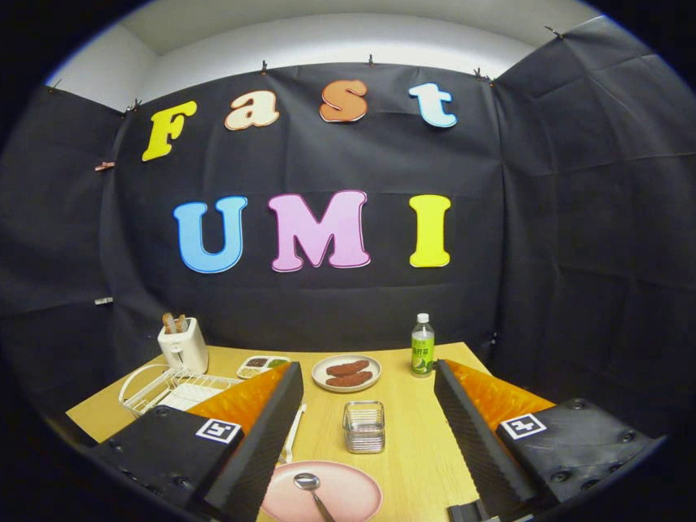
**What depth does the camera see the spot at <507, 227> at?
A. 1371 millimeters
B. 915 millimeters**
B.

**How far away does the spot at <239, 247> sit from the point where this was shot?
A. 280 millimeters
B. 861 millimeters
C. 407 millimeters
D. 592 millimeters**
B.

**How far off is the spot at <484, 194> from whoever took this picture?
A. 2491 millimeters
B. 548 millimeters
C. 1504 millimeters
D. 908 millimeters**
D.

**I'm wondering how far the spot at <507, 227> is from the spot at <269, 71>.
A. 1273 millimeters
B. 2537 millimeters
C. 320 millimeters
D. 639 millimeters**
A.

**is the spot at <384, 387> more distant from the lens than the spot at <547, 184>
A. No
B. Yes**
A.

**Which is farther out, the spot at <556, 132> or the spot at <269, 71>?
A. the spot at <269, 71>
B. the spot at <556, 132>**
A.

